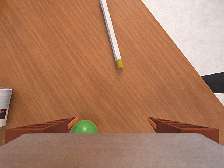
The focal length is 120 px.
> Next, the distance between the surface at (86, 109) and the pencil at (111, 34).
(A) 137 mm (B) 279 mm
A
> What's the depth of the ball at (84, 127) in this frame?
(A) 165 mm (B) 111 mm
A
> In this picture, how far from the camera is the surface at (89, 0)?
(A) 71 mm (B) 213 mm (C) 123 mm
B
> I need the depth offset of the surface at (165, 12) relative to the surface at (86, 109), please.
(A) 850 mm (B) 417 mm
A
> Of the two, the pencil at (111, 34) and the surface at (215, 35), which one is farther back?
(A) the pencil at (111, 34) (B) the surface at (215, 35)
B
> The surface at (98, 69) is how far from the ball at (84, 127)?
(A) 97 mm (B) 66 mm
A
